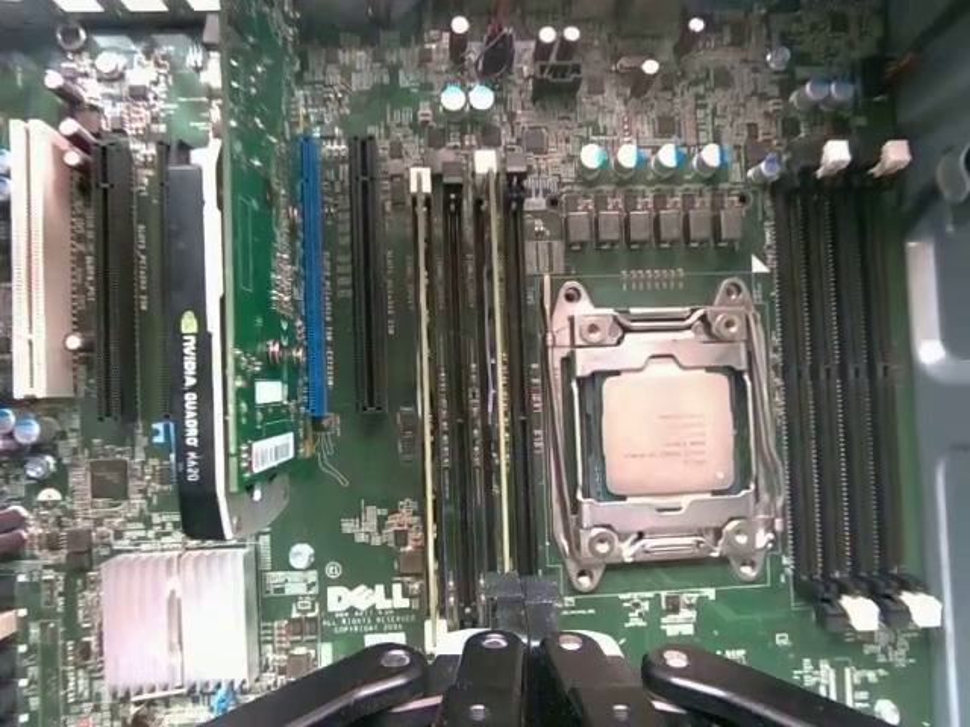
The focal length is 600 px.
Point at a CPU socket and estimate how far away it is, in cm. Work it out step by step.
Location: (664, 465)
Edges: (654, 308), (671, 559)
Size in pixels = sqrt((671 - 654)^2 + (559 - 308)^2) = 252 px
Physical size: about 8.3 cm
Depth = focal length * physical size / size in pixels = 600 * 8.3 / 252 = 19.8 cm
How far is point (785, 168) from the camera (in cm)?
20.7
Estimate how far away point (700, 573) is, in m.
0.202
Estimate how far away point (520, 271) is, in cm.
19.9
